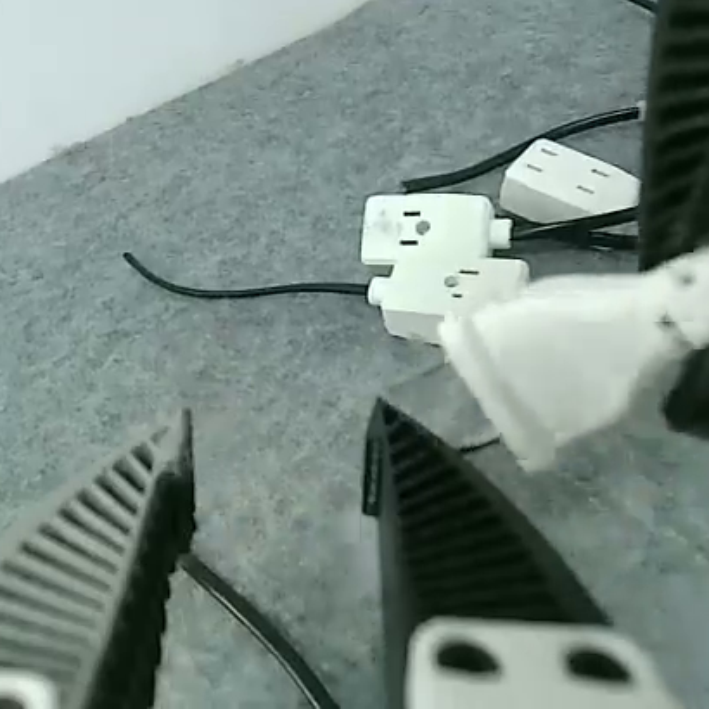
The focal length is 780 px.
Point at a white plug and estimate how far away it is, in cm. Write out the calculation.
Location: (557, 182)
Endpoints: (508, 169), (623, 208)
Size in pixels = √((623 − 508)² + (208 − 169)²) = 121 px
Actual size ≈ 4.4 cm
Distance from the camera = focal length × actual size ÷ size in pixels = 780 × 4.4 ÷ 121 = 28.4 cm
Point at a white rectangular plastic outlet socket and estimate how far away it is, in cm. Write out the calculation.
Location: (445, 225)
Endpoints: (364, 232), (508, 227)
Size in pixels = √((508 − 364)² + (232 − 227)²) = 144 px
Actual size ≈ 5.4 cm
Distance from the camera = focal length × actual size ÷ size in pixels = 780 × 5.4 ÷ 144 = 29.2 cm
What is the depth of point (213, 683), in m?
0.22
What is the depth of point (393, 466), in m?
0.11
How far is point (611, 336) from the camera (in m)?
0.10
